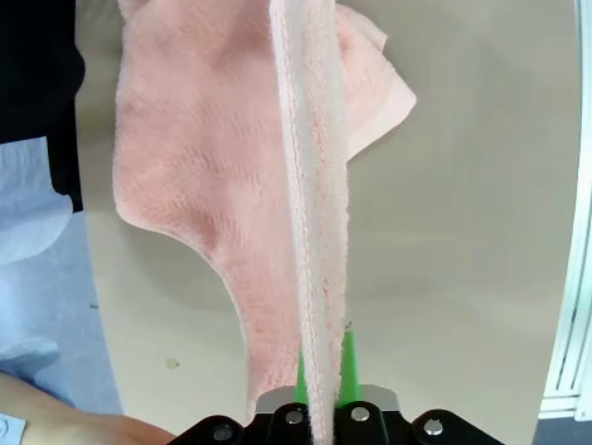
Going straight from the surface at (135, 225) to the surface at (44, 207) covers 11.7cm.
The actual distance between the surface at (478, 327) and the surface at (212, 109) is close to 39.0cm.
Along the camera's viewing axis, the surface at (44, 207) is 47.1cm out.
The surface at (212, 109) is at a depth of 46.6cm.
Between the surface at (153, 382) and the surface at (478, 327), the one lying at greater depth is the surface at (153, 382).
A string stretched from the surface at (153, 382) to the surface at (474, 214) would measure 47.6cm.
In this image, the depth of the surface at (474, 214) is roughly 47.3cm.
